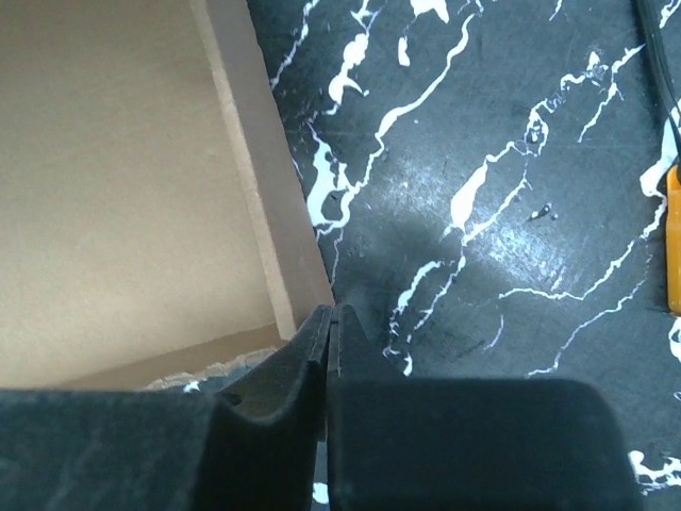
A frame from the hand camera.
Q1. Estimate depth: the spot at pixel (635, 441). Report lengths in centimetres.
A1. Around 17.9 cm.

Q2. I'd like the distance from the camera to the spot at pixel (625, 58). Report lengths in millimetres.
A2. Around 173 mm.

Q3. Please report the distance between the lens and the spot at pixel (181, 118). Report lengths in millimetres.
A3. Around 200 mm.

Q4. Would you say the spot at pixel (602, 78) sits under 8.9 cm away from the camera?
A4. No.

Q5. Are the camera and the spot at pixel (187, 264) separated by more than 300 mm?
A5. No.

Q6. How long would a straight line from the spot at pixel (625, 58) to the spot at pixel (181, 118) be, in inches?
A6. Around 7.1 in.

